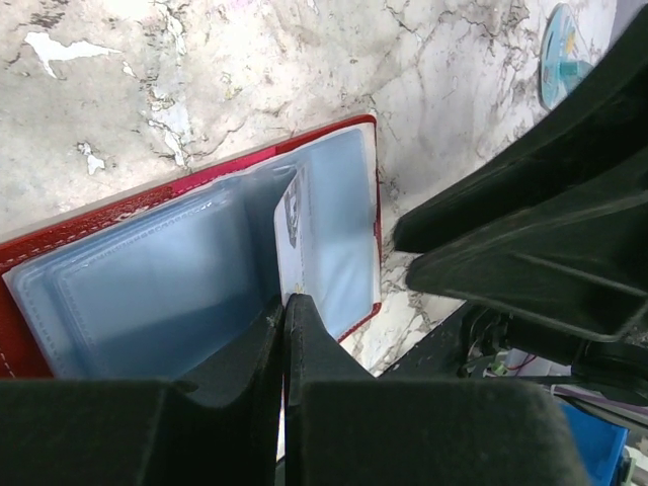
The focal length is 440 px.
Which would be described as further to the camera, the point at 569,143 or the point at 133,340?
the point at 569,143

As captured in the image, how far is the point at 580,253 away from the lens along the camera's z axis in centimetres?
15.7

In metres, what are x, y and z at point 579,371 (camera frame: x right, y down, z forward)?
(0.208, 0.105, 0.361)

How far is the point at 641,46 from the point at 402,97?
9.4 cm

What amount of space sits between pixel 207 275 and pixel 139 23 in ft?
0.237

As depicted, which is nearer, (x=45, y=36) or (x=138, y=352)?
(x=45, y=36)

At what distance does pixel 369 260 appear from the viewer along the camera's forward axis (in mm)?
216

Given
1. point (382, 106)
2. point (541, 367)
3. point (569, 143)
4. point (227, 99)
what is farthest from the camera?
point (541, 367)

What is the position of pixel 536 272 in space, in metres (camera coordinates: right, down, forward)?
(0.077, 0.011, 0.161)

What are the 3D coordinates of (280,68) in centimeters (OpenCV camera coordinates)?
(-1.5, -6.1, 15.2)

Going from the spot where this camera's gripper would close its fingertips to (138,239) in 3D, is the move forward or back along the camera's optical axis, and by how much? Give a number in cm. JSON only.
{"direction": "back", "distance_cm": 3.1}

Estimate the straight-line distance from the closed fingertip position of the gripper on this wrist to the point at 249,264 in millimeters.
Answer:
18

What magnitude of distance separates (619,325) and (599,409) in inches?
25.33

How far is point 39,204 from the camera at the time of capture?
0.104 metres

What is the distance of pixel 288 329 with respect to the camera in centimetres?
10.8

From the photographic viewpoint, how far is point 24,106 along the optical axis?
97 millimetres

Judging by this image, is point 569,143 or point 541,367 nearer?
point 569,143

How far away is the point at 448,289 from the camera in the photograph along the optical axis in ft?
0.533

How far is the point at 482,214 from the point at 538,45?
0.243 m

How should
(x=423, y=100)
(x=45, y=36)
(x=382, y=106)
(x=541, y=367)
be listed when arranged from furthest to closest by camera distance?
(x=541, y=367) → (x=423, y=100) → (x=382, y=106) → (x=45, y=36)

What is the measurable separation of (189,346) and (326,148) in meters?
0.091

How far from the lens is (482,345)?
379 mm

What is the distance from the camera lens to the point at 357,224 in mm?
200

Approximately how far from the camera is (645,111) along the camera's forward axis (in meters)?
0.156

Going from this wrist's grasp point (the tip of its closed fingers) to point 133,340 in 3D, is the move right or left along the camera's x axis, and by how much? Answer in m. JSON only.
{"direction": "left", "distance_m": 0.041}

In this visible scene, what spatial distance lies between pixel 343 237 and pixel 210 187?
0.239 ft

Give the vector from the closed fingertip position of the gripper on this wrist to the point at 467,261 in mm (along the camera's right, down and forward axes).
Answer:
(63, -14, 7)
